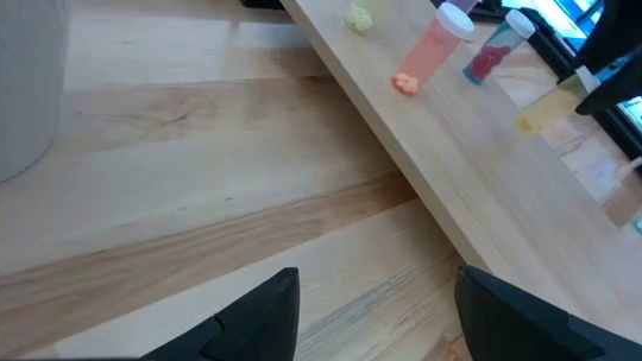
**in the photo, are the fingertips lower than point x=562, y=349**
No

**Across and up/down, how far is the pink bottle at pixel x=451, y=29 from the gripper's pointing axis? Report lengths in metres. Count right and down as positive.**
+0.059, -0.085

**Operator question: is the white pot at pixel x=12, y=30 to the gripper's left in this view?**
Yes

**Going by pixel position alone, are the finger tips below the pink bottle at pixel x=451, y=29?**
Yes

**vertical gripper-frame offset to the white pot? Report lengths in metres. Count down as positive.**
-0.071

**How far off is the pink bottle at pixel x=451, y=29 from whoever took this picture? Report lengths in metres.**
0.246

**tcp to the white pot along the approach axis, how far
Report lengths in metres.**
0.045

